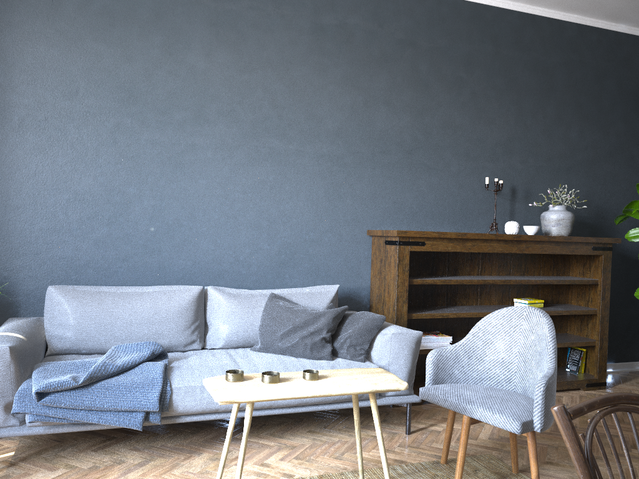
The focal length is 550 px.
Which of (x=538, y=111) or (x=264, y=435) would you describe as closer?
(x=264, y=435)

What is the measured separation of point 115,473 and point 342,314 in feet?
4.76

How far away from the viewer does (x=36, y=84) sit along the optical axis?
3250 millimetres

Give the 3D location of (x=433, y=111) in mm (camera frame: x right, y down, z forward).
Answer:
(856, -1030, 4157)

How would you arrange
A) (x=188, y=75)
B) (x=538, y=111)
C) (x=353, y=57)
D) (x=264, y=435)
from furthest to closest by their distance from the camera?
(x=538, y=111), (x=353, y=57), (x=188, y=75), (x=264, y=435)

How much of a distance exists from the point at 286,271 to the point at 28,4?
7.33ft

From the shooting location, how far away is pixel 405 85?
4072mm

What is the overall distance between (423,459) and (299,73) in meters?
2.56

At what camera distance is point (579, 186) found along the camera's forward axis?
15.3ft

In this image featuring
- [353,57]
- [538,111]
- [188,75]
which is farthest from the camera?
[538,111]

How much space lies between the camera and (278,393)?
2.01 metres

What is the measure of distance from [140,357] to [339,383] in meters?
1.16

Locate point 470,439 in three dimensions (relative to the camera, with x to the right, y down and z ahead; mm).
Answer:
(851, 1076, 3113)

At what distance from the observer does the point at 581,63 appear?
462cm

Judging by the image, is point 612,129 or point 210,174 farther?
point 612,129

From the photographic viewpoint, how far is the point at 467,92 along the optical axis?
425cm

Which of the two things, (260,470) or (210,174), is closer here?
(260,470)

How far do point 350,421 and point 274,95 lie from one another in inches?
85.7

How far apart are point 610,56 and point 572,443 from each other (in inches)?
183

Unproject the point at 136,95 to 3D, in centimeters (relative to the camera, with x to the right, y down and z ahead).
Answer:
(-114, -95, 344)

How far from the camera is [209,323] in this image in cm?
337

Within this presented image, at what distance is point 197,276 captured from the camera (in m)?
3.60

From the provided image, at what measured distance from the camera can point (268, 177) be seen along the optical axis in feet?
12.3
